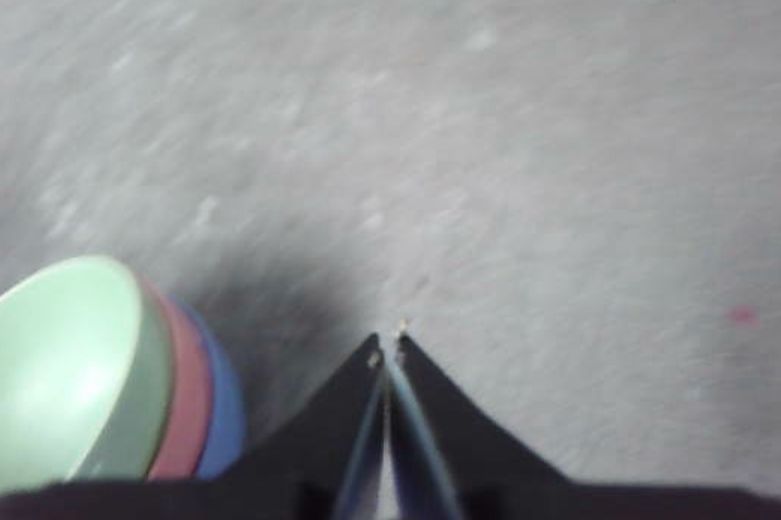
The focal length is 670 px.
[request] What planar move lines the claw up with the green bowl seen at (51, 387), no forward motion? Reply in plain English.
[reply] About 6.5 inches to the left and 5.0 inches down.
